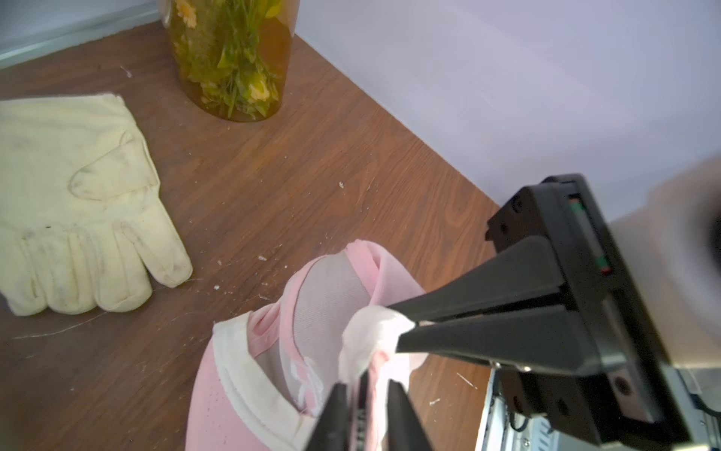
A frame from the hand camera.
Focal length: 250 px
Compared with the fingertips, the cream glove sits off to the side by 0.274 m to the left.
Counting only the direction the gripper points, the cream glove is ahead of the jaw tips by 0.173 m.
